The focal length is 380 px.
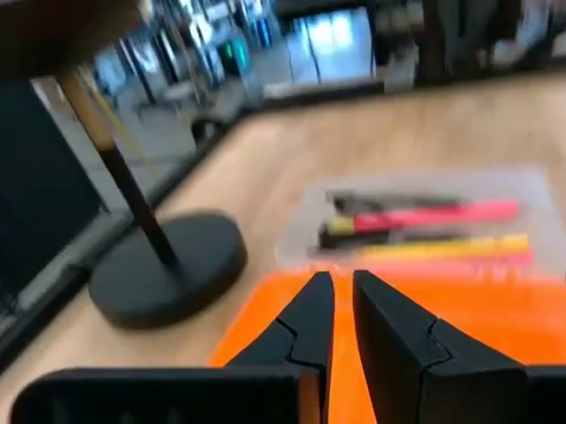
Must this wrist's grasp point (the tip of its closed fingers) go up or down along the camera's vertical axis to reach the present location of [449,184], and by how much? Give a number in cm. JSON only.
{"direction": "up", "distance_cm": 4.9}

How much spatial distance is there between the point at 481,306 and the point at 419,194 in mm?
161

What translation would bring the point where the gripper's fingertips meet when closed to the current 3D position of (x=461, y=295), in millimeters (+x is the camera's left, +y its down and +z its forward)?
(-108, 37, 148)

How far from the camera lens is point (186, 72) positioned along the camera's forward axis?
4516 mm

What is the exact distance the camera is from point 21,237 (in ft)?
6.830

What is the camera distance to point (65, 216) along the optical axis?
7.807ft

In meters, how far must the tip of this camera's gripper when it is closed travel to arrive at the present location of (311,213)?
0.310

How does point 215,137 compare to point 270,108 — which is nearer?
point 215,137

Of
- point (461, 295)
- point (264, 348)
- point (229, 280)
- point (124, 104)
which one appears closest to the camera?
point (264, 348)

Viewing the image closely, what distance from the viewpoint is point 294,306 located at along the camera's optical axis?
80 millimetres

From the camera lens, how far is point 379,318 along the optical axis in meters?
0.077

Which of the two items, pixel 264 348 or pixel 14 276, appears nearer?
pixel 264 348

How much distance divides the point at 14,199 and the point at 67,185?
38.7cm

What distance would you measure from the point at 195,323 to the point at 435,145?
1.189 ft

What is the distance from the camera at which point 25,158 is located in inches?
85.84

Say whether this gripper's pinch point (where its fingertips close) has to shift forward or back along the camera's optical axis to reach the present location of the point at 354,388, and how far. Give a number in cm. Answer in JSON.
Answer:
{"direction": "forward", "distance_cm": 13.1}

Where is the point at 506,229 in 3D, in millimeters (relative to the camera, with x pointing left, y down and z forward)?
(-196, 15, 323)

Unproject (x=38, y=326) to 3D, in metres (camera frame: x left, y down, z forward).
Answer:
(0.235, 0.111, 0.376)

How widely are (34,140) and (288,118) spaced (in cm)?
210.9

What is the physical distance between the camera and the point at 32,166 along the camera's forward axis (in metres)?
2.223

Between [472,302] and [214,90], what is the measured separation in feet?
14.639

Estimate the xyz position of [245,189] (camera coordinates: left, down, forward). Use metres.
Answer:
(0.050, -0.031, 0.525)

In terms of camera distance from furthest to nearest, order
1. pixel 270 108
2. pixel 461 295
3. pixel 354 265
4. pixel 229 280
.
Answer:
pixel 270 108, pixel 229 280, pixel 354 265, pixel 461 295

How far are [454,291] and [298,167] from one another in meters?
0.318

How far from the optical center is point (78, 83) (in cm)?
29.0

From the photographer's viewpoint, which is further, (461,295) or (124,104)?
(124,104)

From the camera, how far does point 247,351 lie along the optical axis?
2.49 inches
